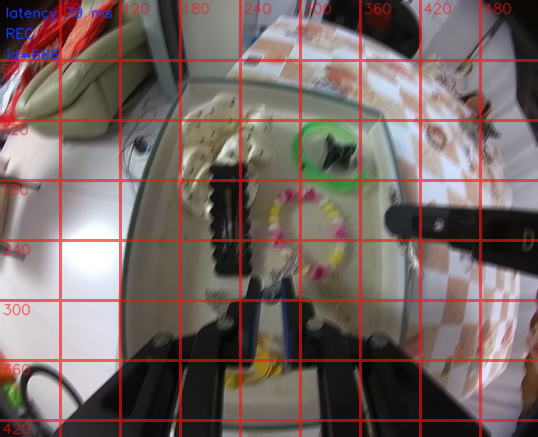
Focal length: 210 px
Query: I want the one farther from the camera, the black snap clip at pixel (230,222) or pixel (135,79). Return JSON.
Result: {"result": "pixel (135,79)"}
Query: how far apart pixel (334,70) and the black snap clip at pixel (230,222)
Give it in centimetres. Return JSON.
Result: {"result_cm": 28.6}
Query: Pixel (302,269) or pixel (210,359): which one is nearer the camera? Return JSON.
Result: {"result": "pixel (210,359)"}
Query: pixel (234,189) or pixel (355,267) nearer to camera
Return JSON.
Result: {"result": "pixel (234,189)"}
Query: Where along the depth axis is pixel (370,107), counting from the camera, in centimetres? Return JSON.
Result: {"result_cm": 22.7}
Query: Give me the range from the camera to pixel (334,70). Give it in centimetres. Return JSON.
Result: {"result_cm": 23.9}
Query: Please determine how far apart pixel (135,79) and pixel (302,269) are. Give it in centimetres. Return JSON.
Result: {"result_cm": 110.0}
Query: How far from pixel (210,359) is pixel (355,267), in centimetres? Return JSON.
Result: {"result_cm": 14.3}
